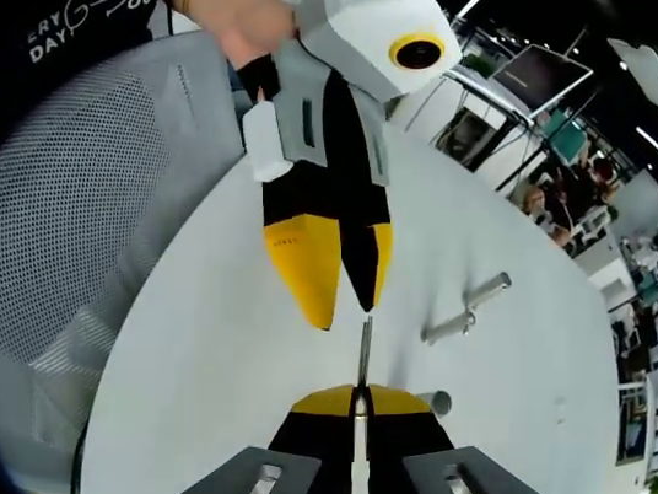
<question>How big is the depth gap between the point at (x=481, y=248) and the point at (x=338, y=372) (inches)? Digits only.</question>
<answer>6.3</answer>
<question>Which is further into the scene, the point at (x=355, y=100) or the point at (x=172, y=95)?</question>
<answer>point at (x=172, y=95)</answer>
<question>how far apart the point at (x=338, y=372) and the point at (x=172, y=95)
Give it in inches. Digits only.</question>
<answer>12.0</answer>
